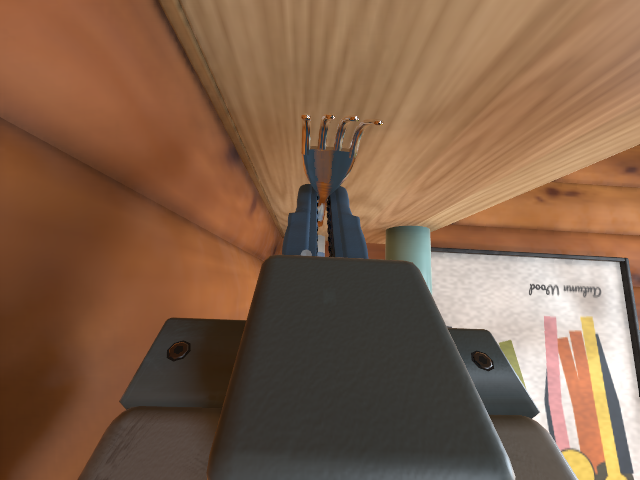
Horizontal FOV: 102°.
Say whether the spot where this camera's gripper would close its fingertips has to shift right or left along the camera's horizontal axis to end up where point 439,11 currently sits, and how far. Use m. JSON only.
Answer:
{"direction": "right", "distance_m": 0.043}

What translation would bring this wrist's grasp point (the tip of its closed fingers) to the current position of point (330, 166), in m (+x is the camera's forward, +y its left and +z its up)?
(-0.041, -0.004, 0.008)

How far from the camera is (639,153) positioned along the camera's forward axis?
2.742 ft

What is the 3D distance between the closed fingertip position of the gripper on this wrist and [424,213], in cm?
23.4

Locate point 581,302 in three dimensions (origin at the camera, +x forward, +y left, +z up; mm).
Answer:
(726, -728, -174)

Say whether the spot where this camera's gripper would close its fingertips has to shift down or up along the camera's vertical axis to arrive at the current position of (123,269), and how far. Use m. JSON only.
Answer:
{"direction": "down", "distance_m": 0.038}

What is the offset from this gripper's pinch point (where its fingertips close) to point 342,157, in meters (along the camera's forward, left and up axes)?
(-0.046, -0.009, 0.011)

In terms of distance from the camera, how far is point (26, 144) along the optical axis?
72 millimetres

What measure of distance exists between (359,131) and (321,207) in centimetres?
7.9

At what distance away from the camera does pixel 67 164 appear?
0.09 meters

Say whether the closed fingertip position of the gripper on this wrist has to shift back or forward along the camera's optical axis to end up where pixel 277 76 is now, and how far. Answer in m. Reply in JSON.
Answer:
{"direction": "back", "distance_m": 0.035}

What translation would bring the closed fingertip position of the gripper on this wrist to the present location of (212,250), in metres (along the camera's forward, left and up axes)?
(0.036, 0.085, -0.035)

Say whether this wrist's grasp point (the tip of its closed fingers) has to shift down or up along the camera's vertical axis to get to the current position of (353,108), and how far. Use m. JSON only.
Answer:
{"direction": "up", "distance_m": 0.049}

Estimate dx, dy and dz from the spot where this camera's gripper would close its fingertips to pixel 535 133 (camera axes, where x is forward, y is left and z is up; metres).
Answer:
(0.001, -0.137, 0.041)

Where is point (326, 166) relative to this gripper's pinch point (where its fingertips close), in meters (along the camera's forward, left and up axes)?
(-0.041, -0.002, 0.008)

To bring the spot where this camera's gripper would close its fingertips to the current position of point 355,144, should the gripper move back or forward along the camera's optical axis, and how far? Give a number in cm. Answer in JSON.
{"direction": "back", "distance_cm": 5.4}

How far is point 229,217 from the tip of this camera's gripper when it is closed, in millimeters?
113

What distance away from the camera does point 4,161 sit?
0.06 metres

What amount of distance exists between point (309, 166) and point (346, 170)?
1.8 cm
